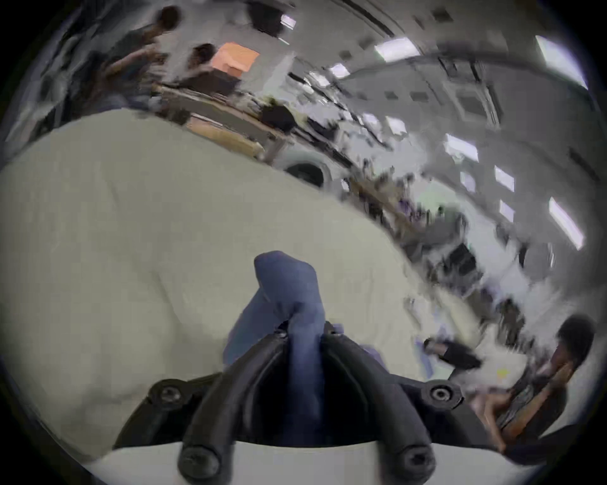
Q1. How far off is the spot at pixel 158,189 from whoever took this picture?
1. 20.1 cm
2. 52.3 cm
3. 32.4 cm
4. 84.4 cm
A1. 3. 32.4 cm

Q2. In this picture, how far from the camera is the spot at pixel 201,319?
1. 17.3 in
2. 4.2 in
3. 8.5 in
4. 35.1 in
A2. 3. 8.5 in

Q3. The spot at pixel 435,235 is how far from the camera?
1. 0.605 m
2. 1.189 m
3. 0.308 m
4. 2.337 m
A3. 2. 1.189 m

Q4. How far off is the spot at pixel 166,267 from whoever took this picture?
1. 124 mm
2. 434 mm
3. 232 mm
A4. 3. 232 mm

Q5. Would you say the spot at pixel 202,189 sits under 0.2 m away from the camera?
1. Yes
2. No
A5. 2. No

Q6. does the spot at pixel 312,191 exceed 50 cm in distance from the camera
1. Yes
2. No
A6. 1. Yes

